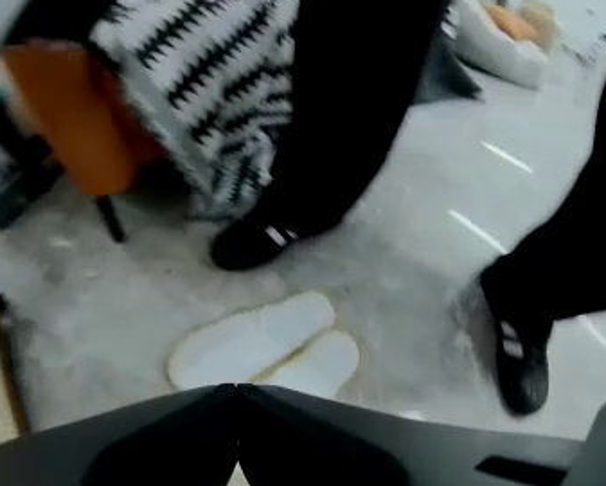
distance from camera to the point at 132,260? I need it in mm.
465 mm
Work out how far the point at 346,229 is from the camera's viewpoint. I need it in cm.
56.0 cm
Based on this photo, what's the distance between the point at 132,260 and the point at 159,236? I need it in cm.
7.5 cm
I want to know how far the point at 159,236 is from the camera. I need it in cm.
50.5 cm
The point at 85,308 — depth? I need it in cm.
39.1 cm
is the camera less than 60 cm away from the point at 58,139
yes
